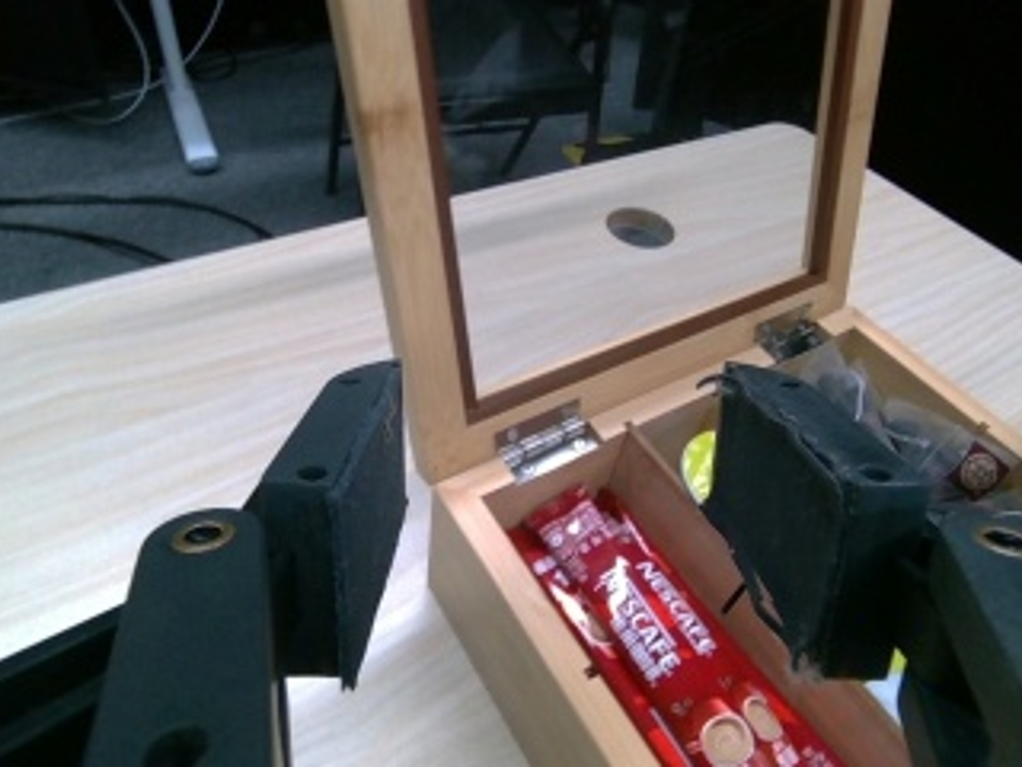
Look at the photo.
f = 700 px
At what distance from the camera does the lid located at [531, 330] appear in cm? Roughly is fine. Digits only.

25

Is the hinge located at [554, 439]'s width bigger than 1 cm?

yes

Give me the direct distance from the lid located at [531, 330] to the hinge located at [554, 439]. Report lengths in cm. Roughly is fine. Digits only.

4

